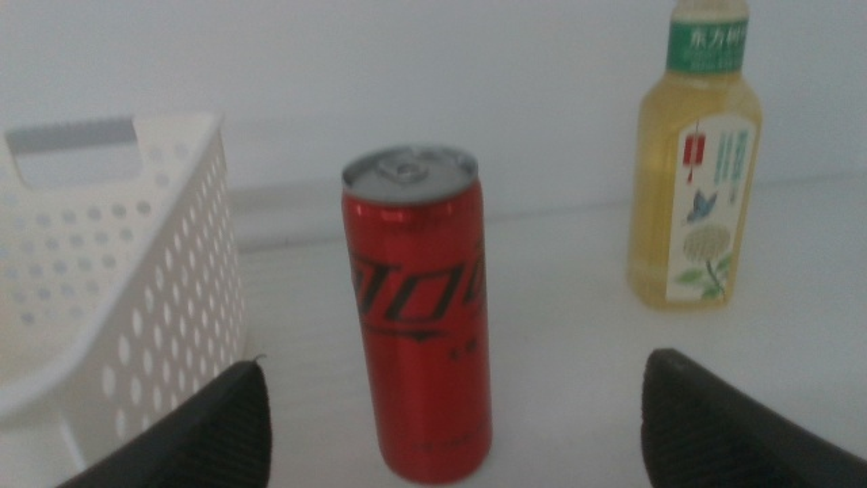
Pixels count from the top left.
required lateral move for the can at (416, 312) = left
end effector advance needed to reach the can at (416, 312) = 10.6 cm
